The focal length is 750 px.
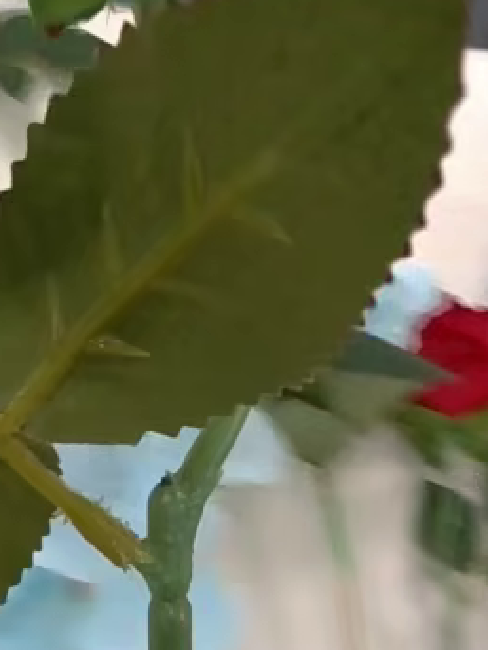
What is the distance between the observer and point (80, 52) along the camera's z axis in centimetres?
40.2

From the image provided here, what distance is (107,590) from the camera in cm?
29.8

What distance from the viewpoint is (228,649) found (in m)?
0.312

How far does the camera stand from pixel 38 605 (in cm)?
28.3

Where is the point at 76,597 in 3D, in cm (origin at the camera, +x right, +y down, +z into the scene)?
(-6.7, 10.9, 29.1)

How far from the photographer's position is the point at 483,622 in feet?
1.245

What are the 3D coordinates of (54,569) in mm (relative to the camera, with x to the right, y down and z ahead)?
(-76, 98, 291)

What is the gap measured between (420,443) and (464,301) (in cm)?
11.1

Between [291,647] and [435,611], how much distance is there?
0.085 meters

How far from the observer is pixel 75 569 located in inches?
11.61

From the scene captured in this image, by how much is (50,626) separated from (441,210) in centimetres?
35.7

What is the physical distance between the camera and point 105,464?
0.319 m

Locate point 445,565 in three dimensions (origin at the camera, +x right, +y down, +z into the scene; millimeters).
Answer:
(101, 122, 383)

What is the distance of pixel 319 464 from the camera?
0.365 m

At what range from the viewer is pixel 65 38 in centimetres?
40.1
